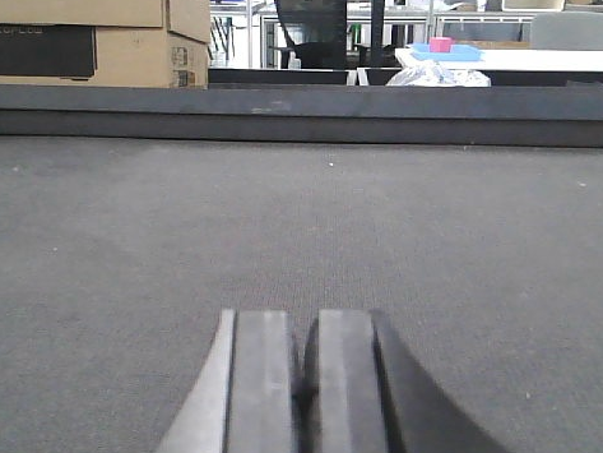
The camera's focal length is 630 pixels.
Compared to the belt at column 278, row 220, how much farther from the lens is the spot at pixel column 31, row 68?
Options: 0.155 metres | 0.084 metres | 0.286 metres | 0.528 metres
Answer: 0.286 metres
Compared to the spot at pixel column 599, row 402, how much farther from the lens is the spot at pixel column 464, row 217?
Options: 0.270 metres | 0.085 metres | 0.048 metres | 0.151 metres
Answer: 0.270 metres
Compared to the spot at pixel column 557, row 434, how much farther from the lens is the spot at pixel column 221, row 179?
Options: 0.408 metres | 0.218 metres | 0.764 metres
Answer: 0.408 metres
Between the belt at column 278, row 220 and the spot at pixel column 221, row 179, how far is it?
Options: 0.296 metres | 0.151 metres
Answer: 0.151 metres
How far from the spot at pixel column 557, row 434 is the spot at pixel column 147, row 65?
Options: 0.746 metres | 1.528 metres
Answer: 0.746 metres
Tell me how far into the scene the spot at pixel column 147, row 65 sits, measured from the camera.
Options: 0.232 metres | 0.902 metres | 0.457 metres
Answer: 0.902 metres
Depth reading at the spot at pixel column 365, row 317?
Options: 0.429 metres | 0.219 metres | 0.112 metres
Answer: 0.112 metres
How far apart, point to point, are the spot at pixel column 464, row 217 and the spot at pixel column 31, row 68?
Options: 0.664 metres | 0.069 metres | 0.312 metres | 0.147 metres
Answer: 0.664 metres
